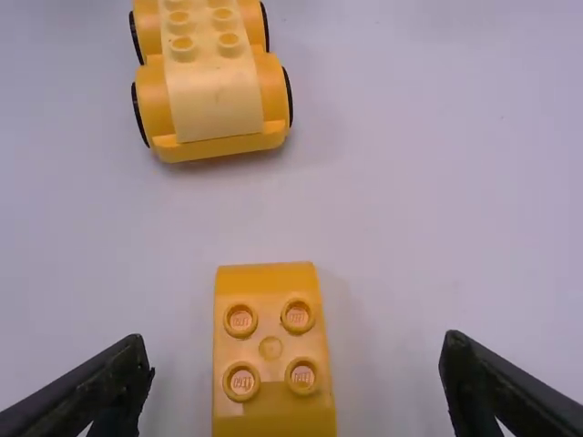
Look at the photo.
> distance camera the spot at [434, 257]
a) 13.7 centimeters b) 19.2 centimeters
a
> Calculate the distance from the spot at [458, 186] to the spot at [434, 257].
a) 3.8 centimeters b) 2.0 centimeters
a
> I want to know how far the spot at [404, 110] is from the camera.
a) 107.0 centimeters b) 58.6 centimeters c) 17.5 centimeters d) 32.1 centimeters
c
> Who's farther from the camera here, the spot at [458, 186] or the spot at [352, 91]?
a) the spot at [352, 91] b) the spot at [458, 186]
a
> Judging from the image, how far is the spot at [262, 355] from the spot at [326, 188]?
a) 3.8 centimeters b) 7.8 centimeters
b
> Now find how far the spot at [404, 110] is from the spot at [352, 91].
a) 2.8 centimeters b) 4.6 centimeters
a
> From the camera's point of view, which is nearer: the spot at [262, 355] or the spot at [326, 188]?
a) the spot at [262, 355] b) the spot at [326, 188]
a
